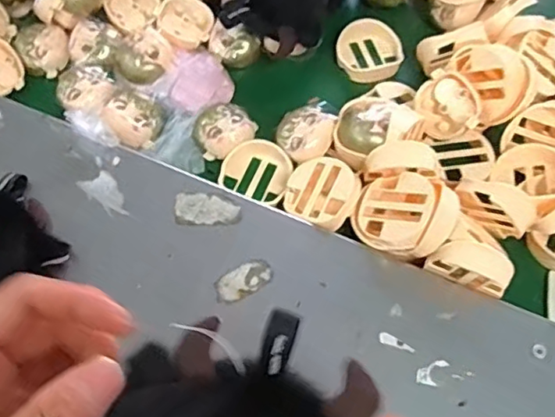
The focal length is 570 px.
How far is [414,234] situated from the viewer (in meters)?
0.39

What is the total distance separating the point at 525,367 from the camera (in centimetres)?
37.9

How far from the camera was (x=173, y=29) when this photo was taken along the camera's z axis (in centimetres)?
50.5

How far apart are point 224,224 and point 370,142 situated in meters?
0.12

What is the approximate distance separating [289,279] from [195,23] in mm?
259

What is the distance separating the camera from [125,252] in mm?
395

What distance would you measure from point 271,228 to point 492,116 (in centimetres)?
19.0

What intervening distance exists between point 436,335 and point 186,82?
0.28m

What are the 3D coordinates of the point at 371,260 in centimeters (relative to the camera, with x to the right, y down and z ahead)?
(6.7, 3.8, 41.2)

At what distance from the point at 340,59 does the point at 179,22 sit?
146 mm

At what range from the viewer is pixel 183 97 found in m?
0.48

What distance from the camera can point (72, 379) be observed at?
0.21 meters

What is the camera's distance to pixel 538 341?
38.9cm

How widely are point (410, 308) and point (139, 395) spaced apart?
228 millimetres

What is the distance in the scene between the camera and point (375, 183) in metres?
0.43

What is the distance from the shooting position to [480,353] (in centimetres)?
38.3

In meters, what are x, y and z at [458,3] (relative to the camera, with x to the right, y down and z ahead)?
(0.154, -0.174, 0.510)

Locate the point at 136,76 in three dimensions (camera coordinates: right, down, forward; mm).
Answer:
(-120, -110, 482)
